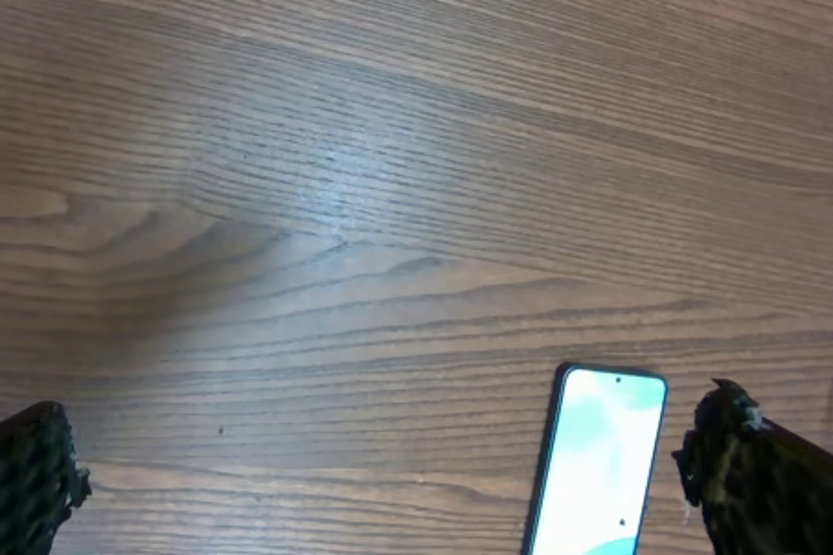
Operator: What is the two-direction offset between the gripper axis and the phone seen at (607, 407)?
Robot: 14.4 cm right, 18.0 cm down.
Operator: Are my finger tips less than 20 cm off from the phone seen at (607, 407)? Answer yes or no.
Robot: No.
